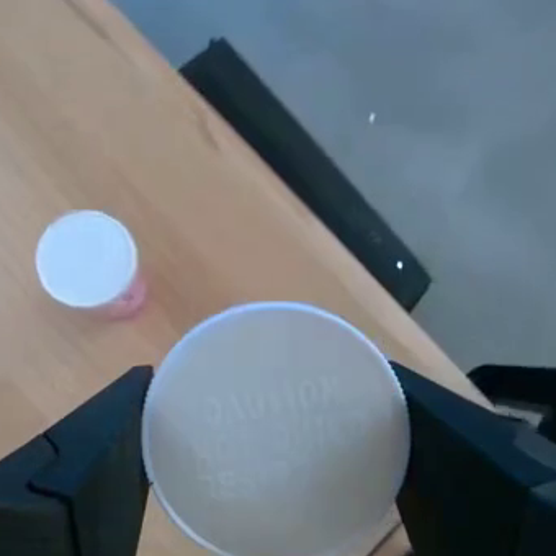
To touch the white cap at pixel (277, 429) and then the pink bottle at pixel (87, 260), should the gripper travel to the left or right?
left
To start with the rightmost of the two items in the image, which should the arm pick up, the white cap at pixel (277, 429) or the pink bottle at pixel (87, 260)?
the white cap
Would the white cap at pixel (277, 429) lead if the pink bottle at pixel (87, 260) and the white cap at pixel (277, 429) got reeled in toward the camera together?
yes
